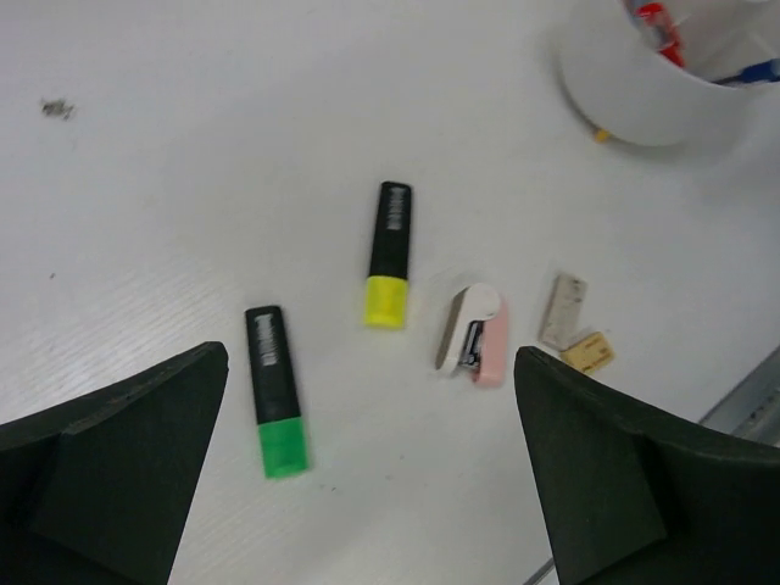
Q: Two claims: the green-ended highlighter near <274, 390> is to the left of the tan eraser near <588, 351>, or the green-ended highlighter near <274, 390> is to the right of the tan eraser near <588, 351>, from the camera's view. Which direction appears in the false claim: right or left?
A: right
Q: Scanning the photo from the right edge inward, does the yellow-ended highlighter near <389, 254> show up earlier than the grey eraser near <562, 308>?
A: no
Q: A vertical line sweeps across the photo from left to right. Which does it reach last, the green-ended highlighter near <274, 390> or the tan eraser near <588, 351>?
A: the tan eraser
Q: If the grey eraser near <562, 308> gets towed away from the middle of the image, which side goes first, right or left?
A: right
